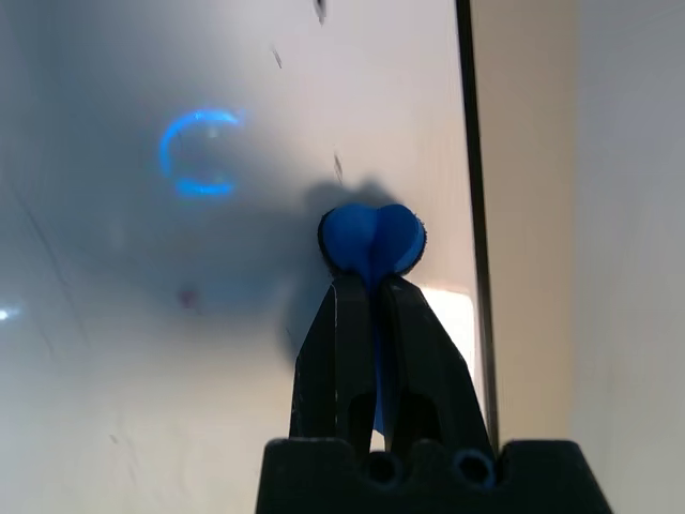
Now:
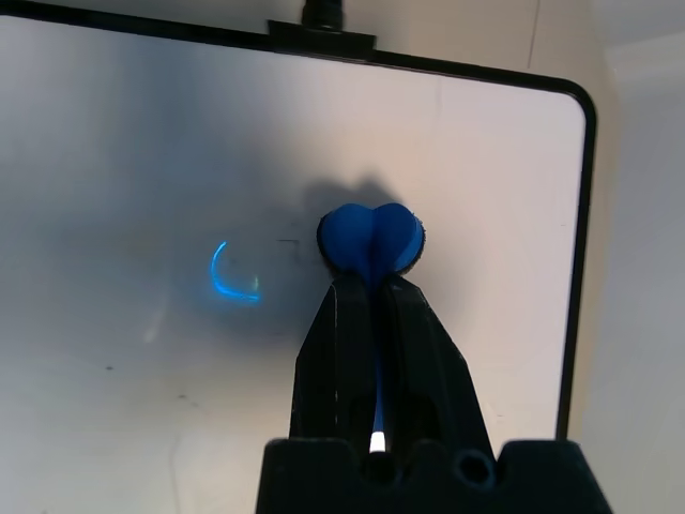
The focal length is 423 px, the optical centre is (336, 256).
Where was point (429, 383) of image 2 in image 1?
on the gripper
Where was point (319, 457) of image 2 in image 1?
on the gripper
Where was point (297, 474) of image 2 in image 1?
on the gripper
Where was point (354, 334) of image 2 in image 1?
on the gripper
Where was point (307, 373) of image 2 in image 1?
on the gripper
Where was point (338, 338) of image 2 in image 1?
on the gripper
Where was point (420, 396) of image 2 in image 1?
on the gripper
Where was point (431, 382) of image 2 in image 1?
on the gripper
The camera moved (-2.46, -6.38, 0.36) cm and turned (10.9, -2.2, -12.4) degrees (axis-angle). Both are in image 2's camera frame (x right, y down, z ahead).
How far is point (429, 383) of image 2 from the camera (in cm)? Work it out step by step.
In image 1: it moves with the camera, so can't triangulate
Estimated depth ≈ 8.1 cm
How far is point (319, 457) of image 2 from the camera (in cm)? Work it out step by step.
In image 1: it moves with the camera, so can't triangulate
Estimated depth ≈ 6.0 cm
